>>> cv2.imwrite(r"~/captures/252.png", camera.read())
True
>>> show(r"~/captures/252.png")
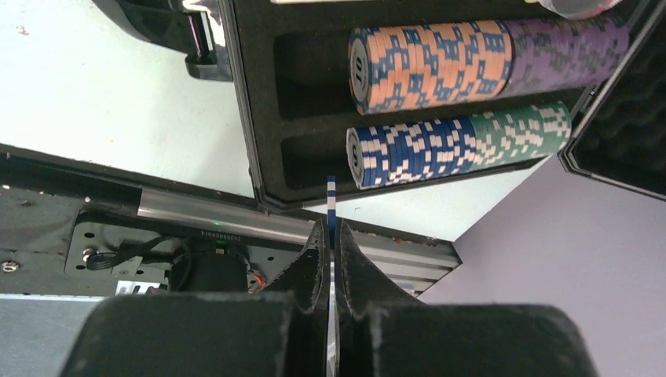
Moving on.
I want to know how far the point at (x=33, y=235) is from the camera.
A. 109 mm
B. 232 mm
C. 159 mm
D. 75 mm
B. 232 mm
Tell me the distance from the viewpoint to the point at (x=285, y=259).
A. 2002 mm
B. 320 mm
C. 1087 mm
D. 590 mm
B. 320 mm
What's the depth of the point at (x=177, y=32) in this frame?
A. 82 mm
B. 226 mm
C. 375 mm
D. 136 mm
D. 136 mm
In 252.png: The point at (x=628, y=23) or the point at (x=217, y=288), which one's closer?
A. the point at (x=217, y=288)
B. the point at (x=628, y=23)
B. the point at (x=628, y=23)
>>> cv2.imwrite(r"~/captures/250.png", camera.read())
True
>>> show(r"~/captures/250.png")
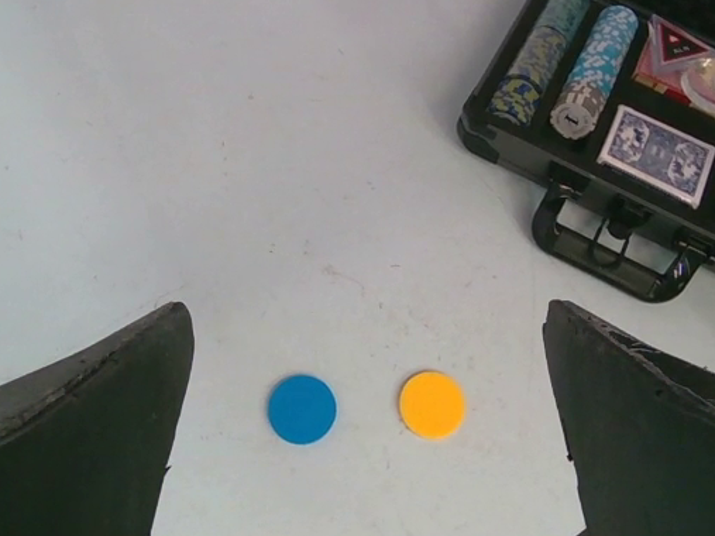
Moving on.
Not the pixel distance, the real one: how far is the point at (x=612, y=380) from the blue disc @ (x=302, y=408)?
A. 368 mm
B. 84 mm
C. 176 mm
A. 368 mm
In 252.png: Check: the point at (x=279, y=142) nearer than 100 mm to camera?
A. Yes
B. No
B. No
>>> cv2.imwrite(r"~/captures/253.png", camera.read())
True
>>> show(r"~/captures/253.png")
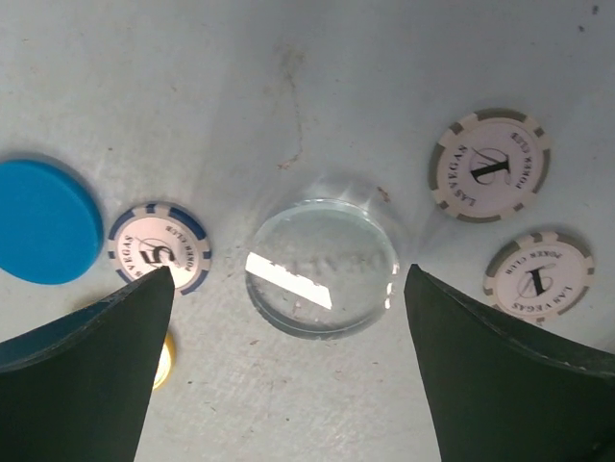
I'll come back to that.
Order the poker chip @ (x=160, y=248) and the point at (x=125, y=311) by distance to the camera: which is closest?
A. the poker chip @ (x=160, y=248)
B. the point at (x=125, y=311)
B. the point at (x=125, y=311)
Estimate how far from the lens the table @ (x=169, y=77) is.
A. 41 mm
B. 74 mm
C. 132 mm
C. 132 mm
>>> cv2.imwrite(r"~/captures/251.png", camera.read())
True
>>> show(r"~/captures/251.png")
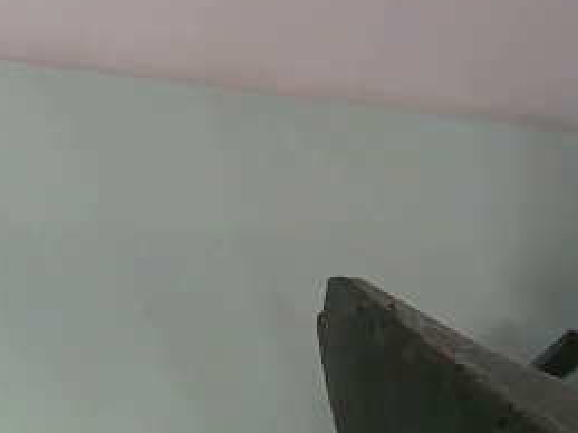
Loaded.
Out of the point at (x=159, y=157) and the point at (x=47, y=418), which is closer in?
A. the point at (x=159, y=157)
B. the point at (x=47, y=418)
B. the point at (x=47, y=418)
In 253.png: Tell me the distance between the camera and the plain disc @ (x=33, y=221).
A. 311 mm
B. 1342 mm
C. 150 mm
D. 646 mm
C. 150 mm
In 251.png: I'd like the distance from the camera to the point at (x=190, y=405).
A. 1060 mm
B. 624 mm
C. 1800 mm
B. 624 mm
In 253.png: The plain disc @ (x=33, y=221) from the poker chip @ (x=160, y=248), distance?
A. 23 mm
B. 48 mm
B. 48 mm
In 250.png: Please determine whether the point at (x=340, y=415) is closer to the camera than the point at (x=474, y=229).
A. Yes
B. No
A. Yes
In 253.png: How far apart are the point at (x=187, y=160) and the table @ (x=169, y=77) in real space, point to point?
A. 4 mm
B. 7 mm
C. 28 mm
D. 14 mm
C. 28 mm
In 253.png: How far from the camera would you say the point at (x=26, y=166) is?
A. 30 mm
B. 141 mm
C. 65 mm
B. 141 mm
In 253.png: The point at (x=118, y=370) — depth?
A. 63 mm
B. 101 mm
B. 101 mm
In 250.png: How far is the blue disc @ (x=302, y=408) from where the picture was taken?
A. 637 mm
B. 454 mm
B. 454 mm
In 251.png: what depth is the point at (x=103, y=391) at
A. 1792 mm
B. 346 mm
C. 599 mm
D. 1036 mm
C. 599 mm
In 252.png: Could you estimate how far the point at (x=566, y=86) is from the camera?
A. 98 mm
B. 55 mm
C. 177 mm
C. 177 mm
